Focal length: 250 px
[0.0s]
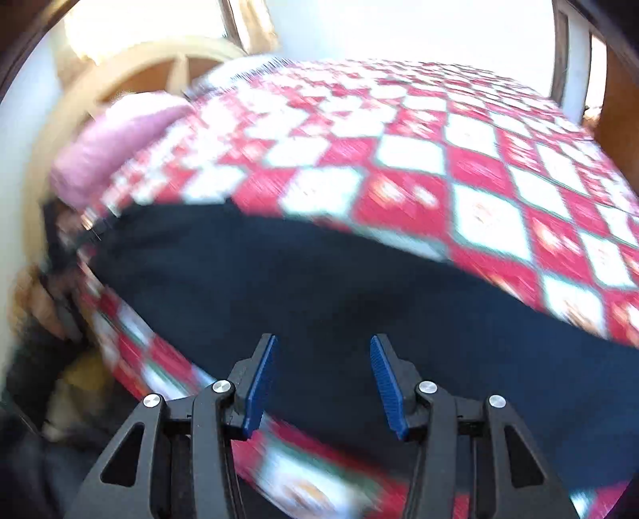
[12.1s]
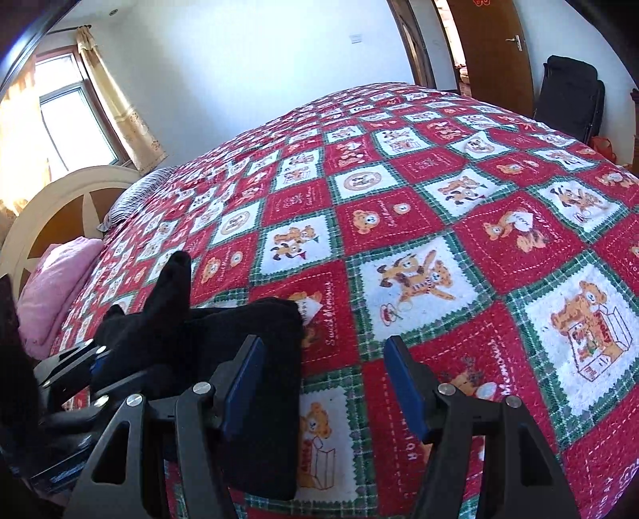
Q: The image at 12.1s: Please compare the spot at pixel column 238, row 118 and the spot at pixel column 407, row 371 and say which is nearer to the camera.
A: the spot at pixel column 407, row 371
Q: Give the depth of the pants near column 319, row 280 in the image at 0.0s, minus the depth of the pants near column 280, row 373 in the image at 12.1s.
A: 3.9 cm
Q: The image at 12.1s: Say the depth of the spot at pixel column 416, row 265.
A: 17.3 cm
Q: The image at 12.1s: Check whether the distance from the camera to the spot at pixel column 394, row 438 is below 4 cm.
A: no
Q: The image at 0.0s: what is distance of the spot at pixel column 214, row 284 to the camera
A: 21.3 cm
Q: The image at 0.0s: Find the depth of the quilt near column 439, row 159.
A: 26.5 cm
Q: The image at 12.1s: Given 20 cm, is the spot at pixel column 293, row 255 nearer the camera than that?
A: no
